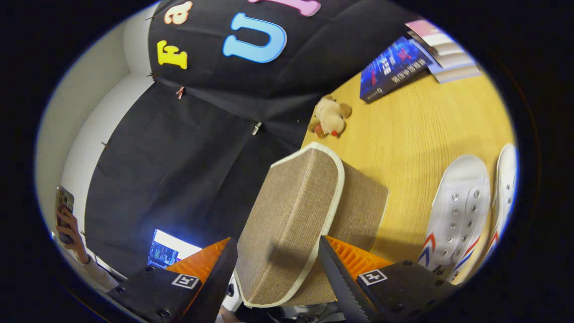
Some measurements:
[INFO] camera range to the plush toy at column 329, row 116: 52.6 cm.
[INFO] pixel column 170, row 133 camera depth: 101.6 cm.
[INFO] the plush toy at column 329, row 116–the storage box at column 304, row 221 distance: 44.7 cm.
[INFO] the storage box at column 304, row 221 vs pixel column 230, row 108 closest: The storage box at column 304, row 221.
